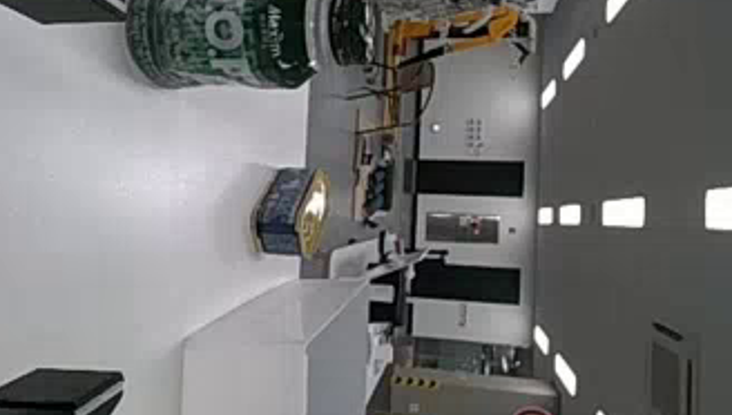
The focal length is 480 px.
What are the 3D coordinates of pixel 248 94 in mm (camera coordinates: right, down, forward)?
(-107, -103, 437)

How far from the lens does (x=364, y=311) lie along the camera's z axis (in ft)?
1.94

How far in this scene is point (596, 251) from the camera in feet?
20.06

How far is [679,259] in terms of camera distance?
385.7cm

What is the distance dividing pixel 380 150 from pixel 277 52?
558.8 centimetres

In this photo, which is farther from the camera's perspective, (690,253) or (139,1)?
(690,253)

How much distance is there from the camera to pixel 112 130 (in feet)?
0.84

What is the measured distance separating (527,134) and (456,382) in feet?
17.77

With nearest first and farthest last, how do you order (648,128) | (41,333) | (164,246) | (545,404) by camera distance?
(41,333), (164,246), (648,128), (545,404)

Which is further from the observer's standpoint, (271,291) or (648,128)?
(648,128)

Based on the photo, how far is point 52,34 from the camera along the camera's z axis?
215 millimetres

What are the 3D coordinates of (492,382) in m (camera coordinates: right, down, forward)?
(2.160, 3.007, 8.364)

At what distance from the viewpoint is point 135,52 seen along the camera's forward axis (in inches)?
10.30

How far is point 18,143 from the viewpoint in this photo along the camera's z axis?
201 mm

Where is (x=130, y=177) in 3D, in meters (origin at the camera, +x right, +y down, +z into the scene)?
(-0.135, -0.017, 0.274)

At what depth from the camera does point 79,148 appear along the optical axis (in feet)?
0.77

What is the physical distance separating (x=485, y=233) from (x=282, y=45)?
10787mm

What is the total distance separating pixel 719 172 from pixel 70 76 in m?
4.03

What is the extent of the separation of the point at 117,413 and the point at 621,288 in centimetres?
575.0

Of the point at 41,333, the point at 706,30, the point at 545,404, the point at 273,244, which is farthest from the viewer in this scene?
the point at 545,404

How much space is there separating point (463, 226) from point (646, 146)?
6.24m

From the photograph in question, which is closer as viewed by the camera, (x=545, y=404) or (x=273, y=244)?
(x=273, y=244)

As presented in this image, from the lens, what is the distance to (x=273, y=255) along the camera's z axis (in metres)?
0.51
